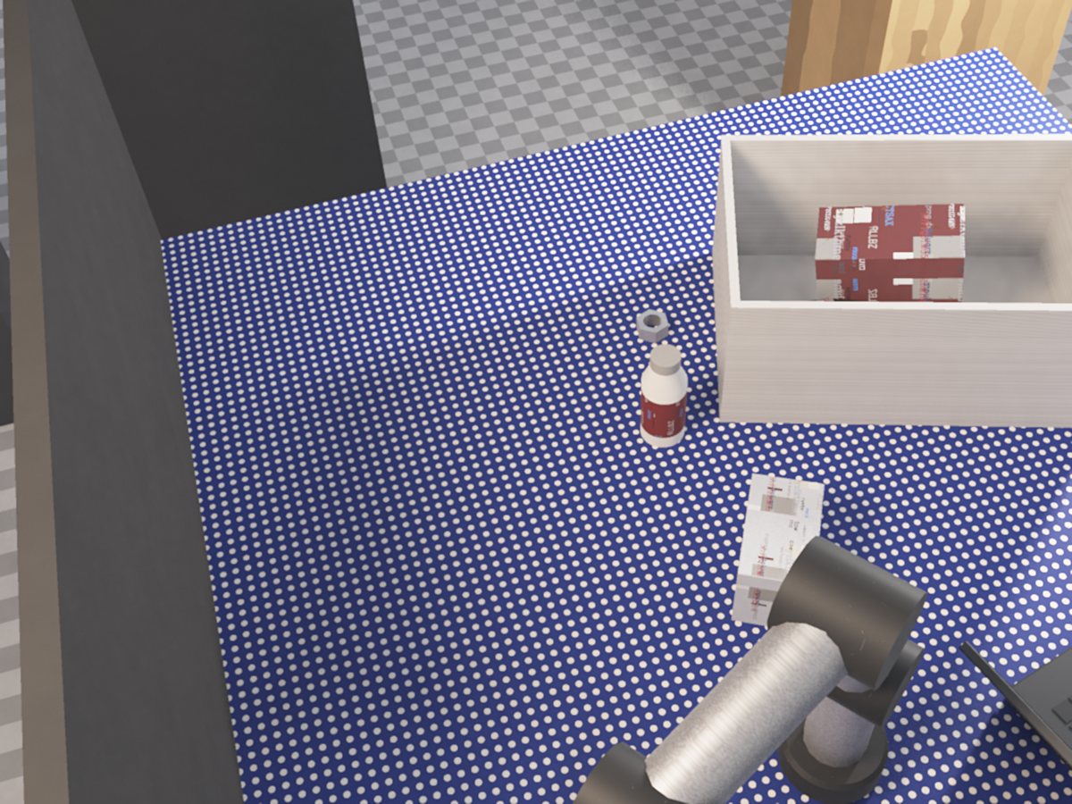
Can you tell how far the point at [212, 616] is from the camera (millimeters)? Estimated at 1137mm.
Is the nut at [652, 320] nearer than 900mm to the camera or not? Reply YES or NO. NO
Which object has the greater depth, the point at [913, 648] or the box at [773, 540]? The box at [773, 540], it's more distant.
In terms of distance from the camera, by what margin does the point at [992, 489] exceed the point at [48, 456] (millimeters)? Estimated 517mm.
How much is the distance from the point at [212, 616] to the point at [913, 648] (millimeters)? 624mm or so.
